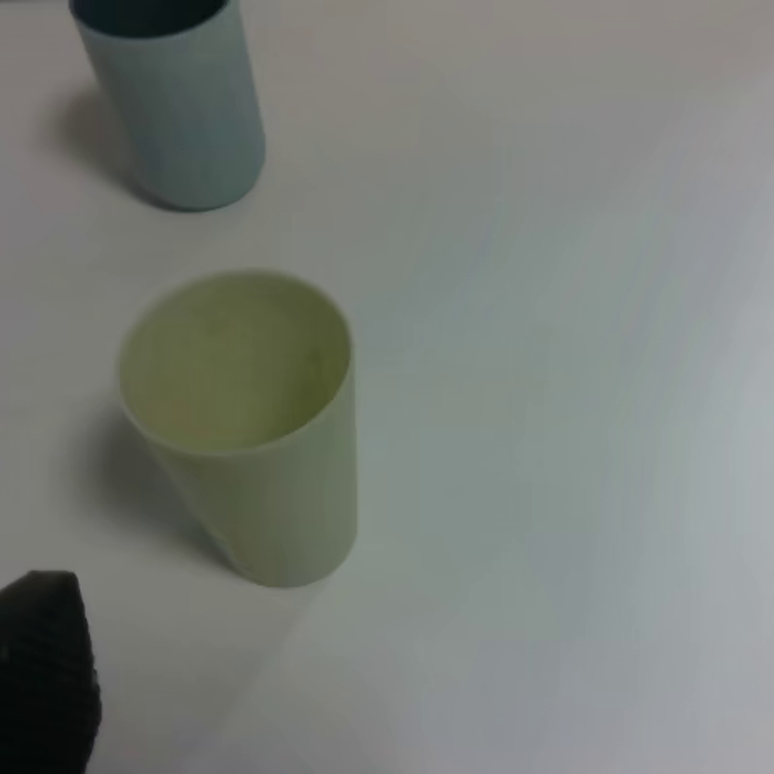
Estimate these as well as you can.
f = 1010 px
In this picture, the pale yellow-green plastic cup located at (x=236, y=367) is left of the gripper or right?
left
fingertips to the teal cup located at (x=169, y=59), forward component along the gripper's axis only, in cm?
35.6
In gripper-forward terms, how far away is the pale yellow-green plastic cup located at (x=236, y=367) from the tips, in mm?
247
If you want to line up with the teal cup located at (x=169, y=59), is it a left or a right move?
left
